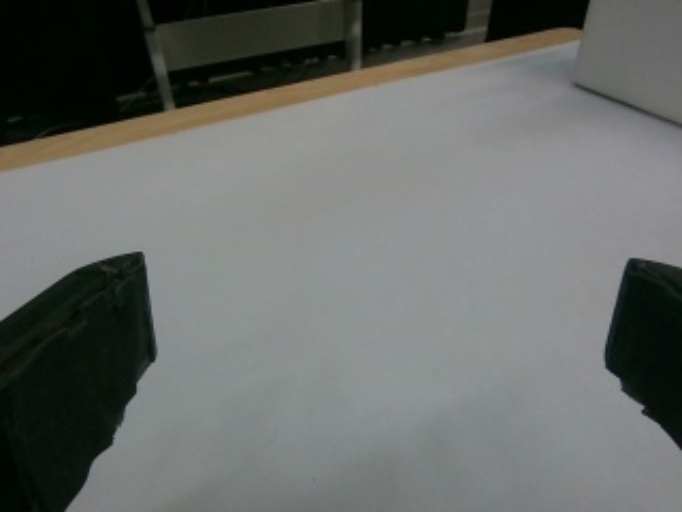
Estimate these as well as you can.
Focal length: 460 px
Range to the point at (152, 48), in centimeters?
150.5 centimeters.
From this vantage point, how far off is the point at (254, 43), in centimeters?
169.6 centimeters.
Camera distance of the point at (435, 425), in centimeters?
18.6 centimeters.
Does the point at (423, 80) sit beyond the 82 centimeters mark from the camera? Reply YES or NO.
NO.
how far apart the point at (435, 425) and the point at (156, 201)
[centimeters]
22.8 centimeters.
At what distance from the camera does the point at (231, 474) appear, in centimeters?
17.1 centimeters.
